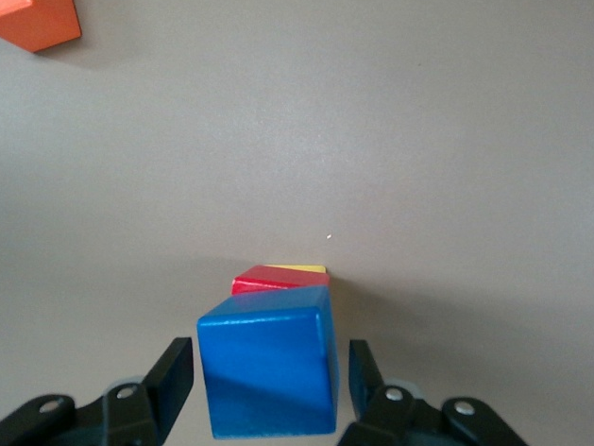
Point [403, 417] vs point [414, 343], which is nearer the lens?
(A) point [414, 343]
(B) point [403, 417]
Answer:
(B)
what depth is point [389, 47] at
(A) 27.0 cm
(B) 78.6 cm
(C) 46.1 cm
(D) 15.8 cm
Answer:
(A)
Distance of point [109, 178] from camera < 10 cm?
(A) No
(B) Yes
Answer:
(A)
